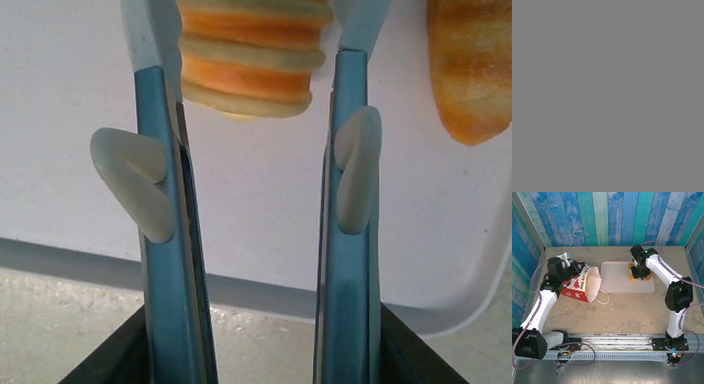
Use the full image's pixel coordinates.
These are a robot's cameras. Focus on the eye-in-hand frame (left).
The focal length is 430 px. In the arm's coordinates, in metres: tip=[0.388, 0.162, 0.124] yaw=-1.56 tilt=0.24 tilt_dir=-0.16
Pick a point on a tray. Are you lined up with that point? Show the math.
Tray: pixel (15, 78)
Where the gripper would land: (253, 184)
Error right in the picture ≈ -0.104 m
Error up in the picture ≈ 0.051 m
Picture right, in the arm's axes = (cos(yaw), sin(yaw)) = (cos(-1.56), sin(-1.56)) = (0.011, -1.000)
Picture up, in the arm's axes = (-sin(yaw), cos(yaw)) = (1.000, 0.011)
Move = error right × picture right + error up × picture up = -0.104 × (0.011, -1.000) + 0.051 × (1.000, 0.011) = (0.050, 0.105) m
Goal = tip + move = (0.388, 0.162) + (0.050, 0.105) = (0.438, 0.267) m
Length of the move = √(0.050² + 0.105²) = 0.116 m
Lined up (within 0.02 m)? 0.116 ≥ 0.02, so no
